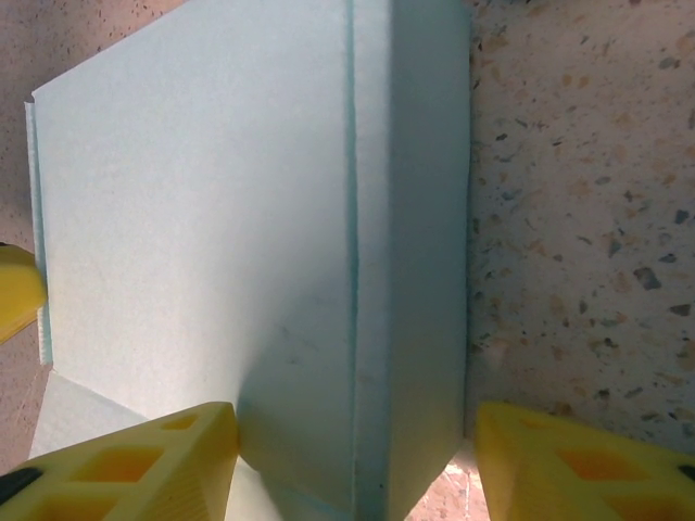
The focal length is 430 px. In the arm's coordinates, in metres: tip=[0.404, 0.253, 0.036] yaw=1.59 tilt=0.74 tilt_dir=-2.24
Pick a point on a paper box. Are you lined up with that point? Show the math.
Paper box: pixel (250, 170)
Going straight down, the gripper lands at: (355, 422)
Gap right in the image ≈ -0.015 m
Gap up in the image ≈ 0.055 m
Image right, in the arm's axes = (cos(yaw), sin(yaw)) = (cos(1.59), sin(1.59)) = (-0.019, 1.000)
Image up, in the arm's axes = (-sin(yaw), cos(yaw)) = (-1.000, -0.019)
Move = gap right · image right + gap up · image up = -0.015 · (-0.019, 1.000) + 0.055 · (-1.000, -0.019) = (-0.055, -0.016) m
Target = tip + move = (0.404, 0.253) + (-0.055, -0.016) = (0.349, 0.237) m
Length of the move = √((-0.055)² + (-0.016)²) = 0.057 m
Lined up (within 0.02 m)? 0.057 ≥ 0.02, so no
